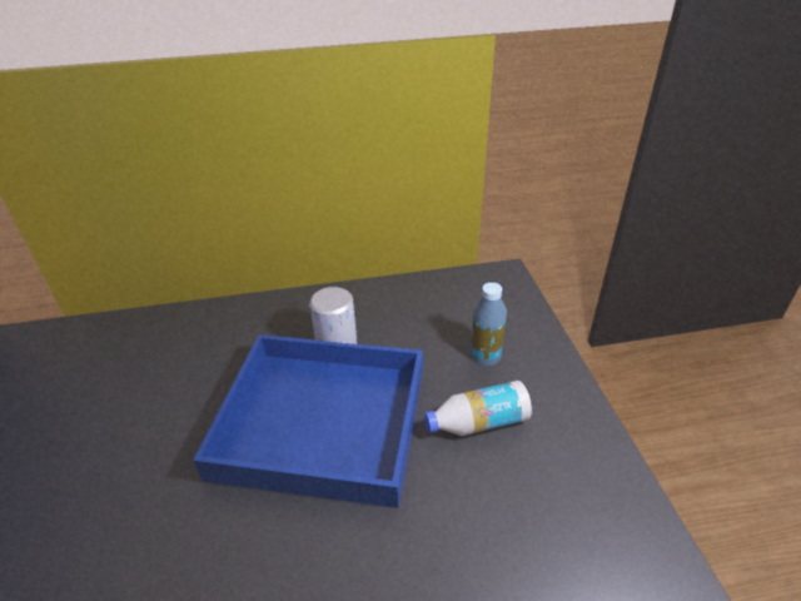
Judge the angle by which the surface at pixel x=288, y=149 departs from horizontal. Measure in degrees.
90 deg
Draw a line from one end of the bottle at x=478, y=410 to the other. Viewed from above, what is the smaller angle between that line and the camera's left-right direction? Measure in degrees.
15 deg
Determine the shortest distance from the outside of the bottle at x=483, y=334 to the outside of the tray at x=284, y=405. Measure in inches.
4 in
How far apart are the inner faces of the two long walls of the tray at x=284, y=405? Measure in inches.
10 in
